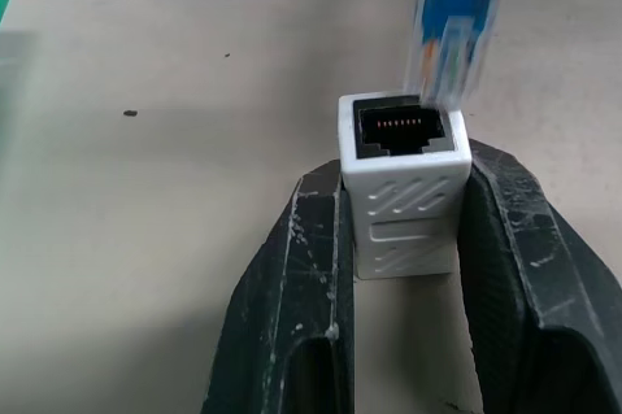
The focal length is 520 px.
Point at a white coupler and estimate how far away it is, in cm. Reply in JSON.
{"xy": [403, 200], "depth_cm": 8.3}
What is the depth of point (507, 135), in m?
0.115
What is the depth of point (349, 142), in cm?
8.4
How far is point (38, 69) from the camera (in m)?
0.147
